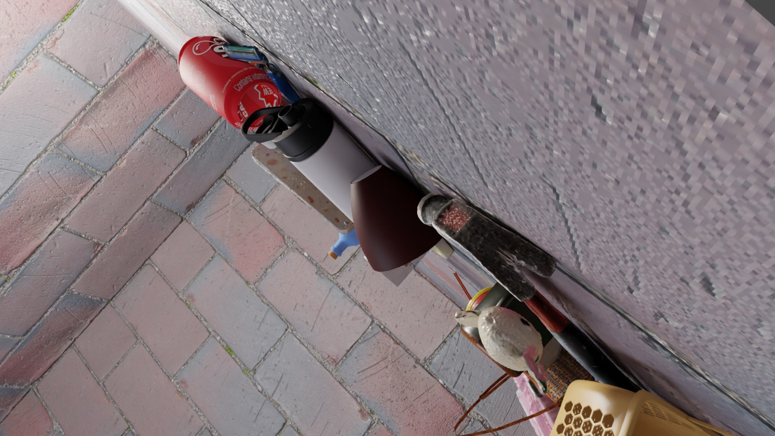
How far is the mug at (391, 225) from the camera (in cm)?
57.4
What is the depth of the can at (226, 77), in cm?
67.0
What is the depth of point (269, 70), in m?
0.577
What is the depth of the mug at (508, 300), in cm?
59.8
